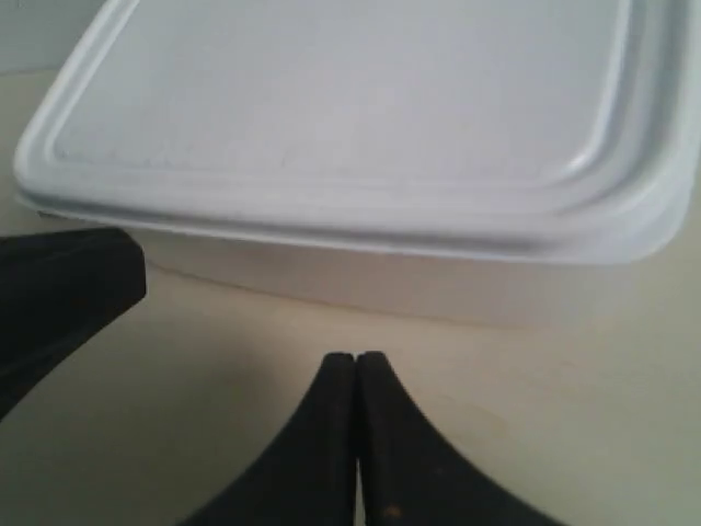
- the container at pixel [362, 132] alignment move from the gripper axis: 0.2 cm right, then 5.2 cm up
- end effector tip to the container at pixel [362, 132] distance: 6.4 cm
